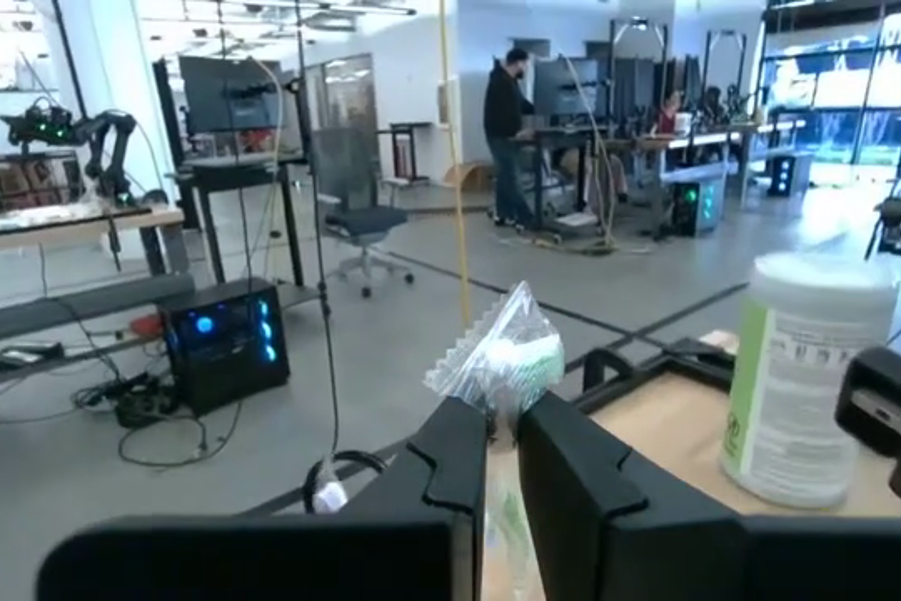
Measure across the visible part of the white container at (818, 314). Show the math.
Real span ≈ 22.1 cm
Edges: (777, 501), (830, 256)
Span in the image = sqrt((830 - 777)^2 + (501 - 256)^2) = 251 px
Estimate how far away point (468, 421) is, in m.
0.086
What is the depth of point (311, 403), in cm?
235.9
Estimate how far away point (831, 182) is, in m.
4.931
